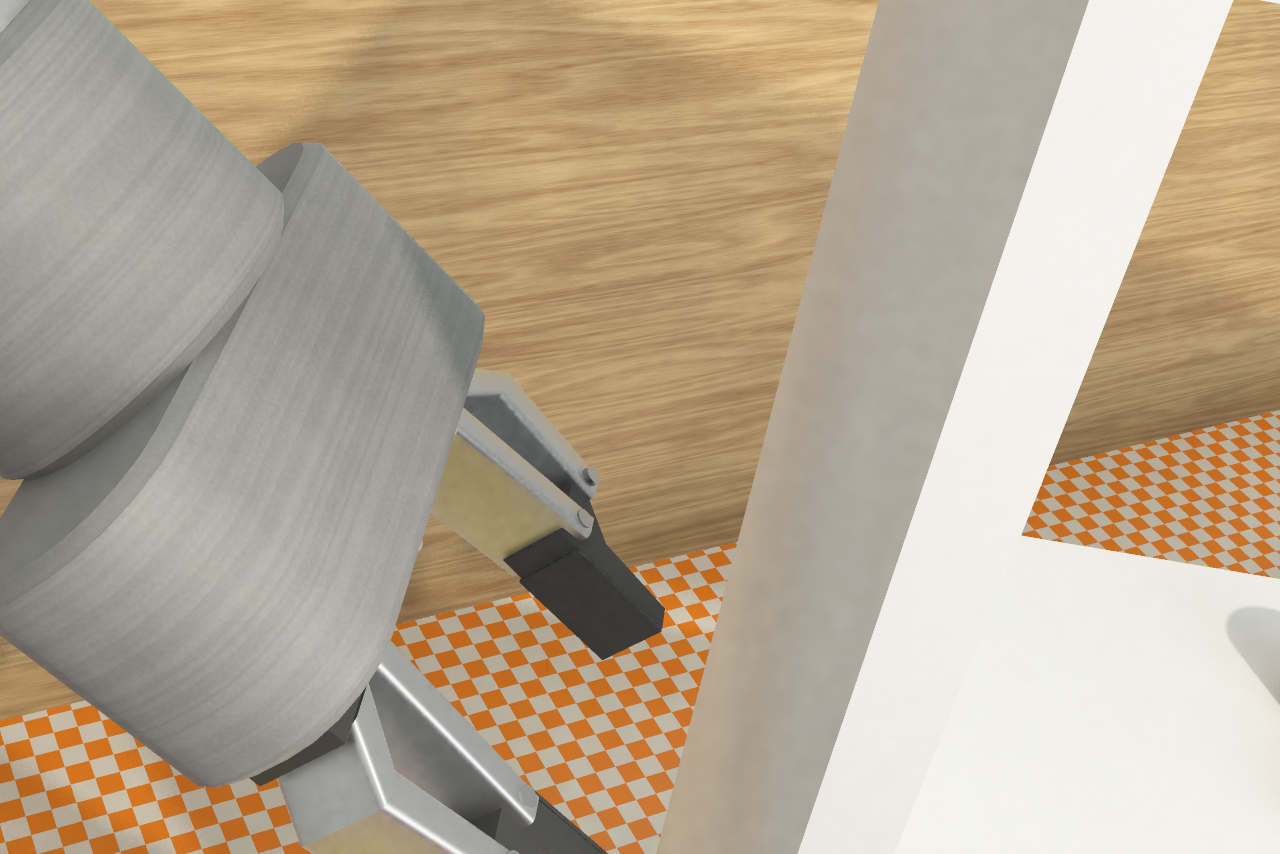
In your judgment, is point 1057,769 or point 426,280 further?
point 1057,769

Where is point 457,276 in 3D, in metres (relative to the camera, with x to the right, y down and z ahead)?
(-0.069, -0.057, 0.638)

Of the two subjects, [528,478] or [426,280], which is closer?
[426,280]

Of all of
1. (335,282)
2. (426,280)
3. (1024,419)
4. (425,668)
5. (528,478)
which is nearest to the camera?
(1024,419)

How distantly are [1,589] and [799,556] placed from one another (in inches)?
5.73

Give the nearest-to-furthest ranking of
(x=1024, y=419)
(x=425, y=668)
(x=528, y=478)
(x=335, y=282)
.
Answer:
(x=1024, y=419) → (x=335, y=282) → (x=528, y=478) → (x=425, y=668)

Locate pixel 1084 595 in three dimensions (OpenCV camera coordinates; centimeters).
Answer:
(10.9, 4.1, 41.5)

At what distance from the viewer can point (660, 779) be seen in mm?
650

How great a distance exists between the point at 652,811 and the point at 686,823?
19.6 cm

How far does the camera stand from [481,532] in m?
0.375

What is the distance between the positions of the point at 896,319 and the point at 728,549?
50.0 cm

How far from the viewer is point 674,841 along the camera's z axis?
0.468 meters

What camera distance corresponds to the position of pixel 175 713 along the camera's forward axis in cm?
27.3

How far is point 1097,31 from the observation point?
0.615 ft

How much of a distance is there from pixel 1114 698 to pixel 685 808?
12.4cm

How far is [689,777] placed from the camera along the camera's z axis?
457 mm

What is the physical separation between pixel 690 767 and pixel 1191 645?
13.6 centimetres

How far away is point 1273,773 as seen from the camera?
37.7 centimetres

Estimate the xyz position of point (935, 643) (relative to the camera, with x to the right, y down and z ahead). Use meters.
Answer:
(0.043, 0.031, 0.245)

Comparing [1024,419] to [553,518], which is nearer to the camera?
[1024,419]

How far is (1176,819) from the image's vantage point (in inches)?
14.21

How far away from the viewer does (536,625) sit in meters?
0.705

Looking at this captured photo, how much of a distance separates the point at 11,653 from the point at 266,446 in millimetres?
418
